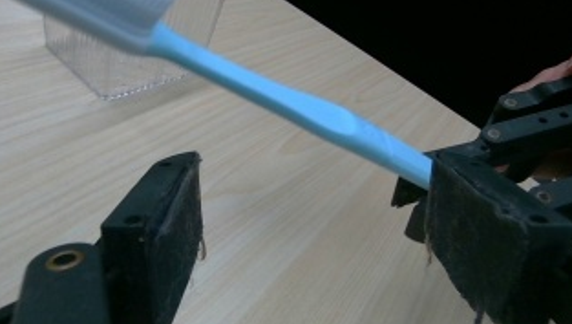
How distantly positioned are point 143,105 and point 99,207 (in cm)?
9.9

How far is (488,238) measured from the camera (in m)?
0.074

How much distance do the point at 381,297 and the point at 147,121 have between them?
19.9 cm

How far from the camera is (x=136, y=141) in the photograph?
26.6 cm

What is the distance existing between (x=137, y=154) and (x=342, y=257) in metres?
0.150

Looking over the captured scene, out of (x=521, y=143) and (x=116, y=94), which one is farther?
(x=116, y=94)

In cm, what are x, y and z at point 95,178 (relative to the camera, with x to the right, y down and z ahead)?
(-11.3, 1.0, 23.4)

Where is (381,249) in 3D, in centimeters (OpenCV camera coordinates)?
(6.7, 6.2, 28.3)

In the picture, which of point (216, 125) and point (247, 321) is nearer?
point (247, 321)

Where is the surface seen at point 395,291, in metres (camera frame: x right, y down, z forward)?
(0.071, 0.084, 0.260)

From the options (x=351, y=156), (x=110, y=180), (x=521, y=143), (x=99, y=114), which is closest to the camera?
(x=521, y=143)

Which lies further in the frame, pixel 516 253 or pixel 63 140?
pixel 63 140

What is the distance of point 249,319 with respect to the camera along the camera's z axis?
211 mm

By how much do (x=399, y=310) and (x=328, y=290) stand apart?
0.161ft

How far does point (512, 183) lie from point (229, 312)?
167 millimetres

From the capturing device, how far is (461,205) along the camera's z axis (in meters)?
0.083

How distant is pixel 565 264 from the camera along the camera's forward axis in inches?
2.61

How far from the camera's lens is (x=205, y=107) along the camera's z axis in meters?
0.319

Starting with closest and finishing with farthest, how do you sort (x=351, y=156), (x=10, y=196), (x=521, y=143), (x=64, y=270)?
(x=64, y=270) → (x=521, y=143) → (x=10, y=196) → (x=351, y=156)

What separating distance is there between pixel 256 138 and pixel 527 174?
189 mm

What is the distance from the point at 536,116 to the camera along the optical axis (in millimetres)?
168

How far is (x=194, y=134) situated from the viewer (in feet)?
0.960

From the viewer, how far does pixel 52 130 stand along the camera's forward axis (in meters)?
0.246
